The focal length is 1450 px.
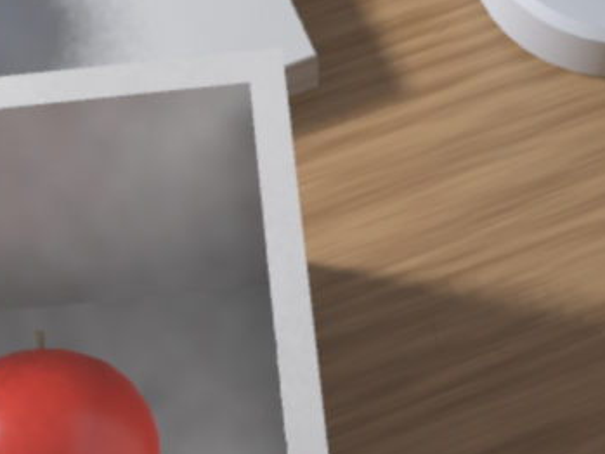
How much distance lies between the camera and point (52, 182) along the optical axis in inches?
18.47

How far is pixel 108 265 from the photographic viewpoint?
0.540 meters

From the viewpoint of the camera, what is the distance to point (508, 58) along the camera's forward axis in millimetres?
616

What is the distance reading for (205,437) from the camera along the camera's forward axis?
551 millimetres

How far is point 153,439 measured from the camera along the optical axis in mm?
501

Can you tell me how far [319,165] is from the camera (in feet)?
1.963
